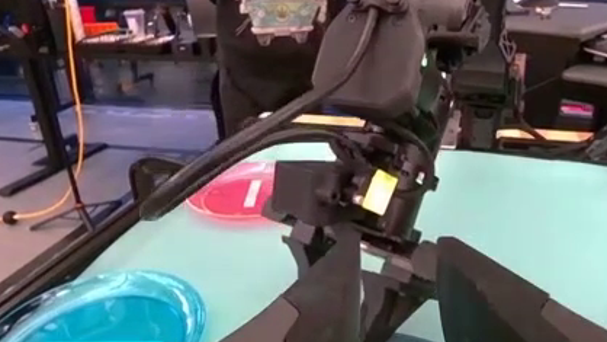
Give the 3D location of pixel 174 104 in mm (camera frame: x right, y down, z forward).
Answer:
(-958, -504, 3674)

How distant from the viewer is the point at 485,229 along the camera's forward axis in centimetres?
46.7

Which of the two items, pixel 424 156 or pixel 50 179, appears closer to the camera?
pixel 424 156

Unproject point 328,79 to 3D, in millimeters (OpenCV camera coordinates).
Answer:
(14, -49, 253)

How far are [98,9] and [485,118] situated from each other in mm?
2570

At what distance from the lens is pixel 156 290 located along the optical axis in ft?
1.315

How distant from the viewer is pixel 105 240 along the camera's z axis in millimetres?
485

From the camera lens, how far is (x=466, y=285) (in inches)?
3.19

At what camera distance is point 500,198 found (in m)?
0.522

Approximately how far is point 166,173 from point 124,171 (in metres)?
2.332

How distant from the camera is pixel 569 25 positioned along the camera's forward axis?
0.935 metres

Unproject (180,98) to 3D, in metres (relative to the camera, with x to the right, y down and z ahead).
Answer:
(-0.908, -0.544, 3.647)

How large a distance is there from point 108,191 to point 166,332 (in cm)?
236.0

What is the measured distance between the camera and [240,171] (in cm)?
62.7

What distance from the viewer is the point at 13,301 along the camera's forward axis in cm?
39.1

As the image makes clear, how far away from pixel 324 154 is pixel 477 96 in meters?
0.227

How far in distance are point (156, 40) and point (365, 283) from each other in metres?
1.997

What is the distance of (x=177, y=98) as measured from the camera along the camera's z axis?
11.976 feet

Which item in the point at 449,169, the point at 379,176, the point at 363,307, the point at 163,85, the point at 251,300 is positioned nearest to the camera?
the point at 379,176

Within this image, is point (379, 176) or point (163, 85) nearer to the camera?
point (379, 176)

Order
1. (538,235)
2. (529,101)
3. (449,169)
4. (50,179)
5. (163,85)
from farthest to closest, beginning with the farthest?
(163,85), (50,179), (529,101), (449,169), (538,235)

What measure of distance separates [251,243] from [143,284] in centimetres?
11.0
